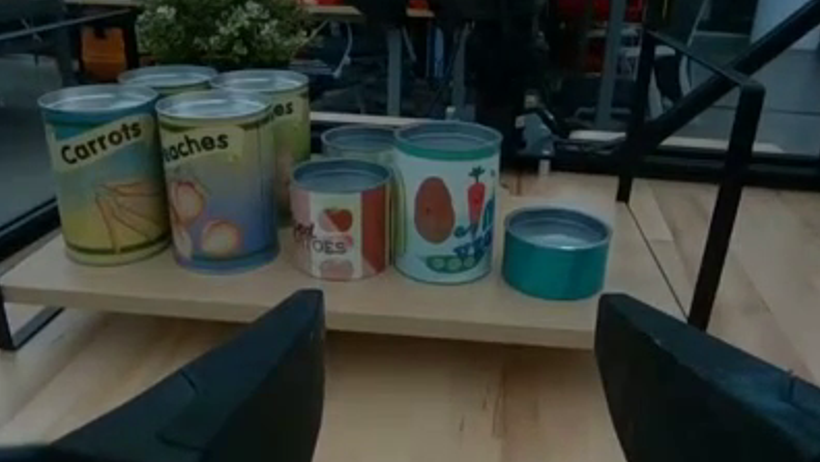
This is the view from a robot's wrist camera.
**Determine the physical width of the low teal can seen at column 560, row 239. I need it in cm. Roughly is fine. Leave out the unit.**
6

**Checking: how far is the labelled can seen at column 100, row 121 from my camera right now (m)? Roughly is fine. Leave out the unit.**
0.38

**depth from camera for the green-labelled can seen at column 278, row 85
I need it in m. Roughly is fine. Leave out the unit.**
0.45

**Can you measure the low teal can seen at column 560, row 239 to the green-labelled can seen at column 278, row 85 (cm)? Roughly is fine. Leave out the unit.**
21

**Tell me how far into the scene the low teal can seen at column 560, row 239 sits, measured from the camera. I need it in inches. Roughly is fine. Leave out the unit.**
16

